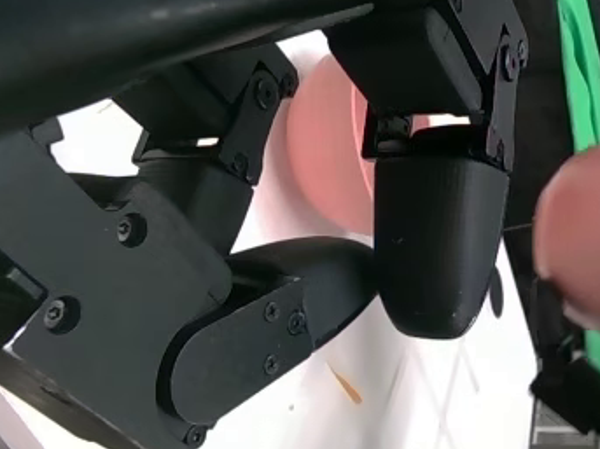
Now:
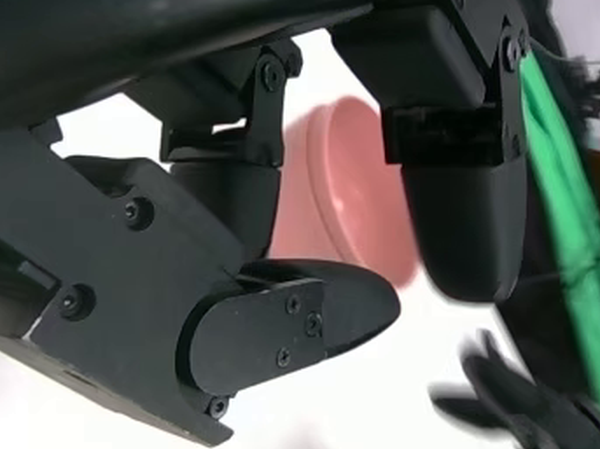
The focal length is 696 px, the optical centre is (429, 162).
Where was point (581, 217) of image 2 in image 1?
out of view
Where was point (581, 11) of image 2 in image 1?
out of view
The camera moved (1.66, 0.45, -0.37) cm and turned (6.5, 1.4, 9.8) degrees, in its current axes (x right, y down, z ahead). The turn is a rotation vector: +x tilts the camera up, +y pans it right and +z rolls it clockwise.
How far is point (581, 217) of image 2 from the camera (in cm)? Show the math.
Match in image 1: out of view, so can't triangulate
Depth ~ 107.1 cm
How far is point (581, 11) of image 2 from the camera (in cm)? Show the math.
Match in image 1: out of view, so can't triangulate
Depth ~ 202.7 cm
